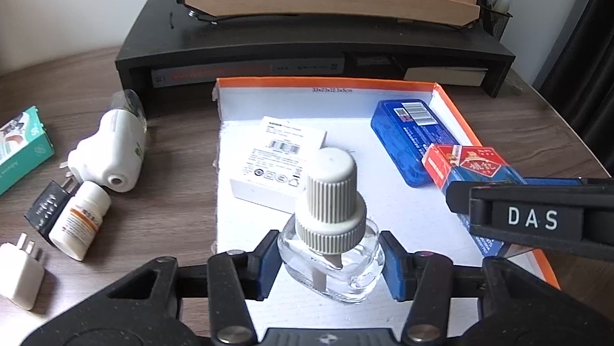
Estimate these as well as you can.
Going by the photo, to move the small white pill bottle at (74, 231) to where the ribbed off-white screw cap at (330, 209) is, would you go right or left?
Right
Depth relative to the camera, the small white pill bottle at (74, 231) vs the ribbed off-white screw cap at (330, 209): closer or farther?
Farther
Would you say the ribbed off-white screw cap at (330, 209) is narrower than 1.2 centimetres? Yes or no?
No
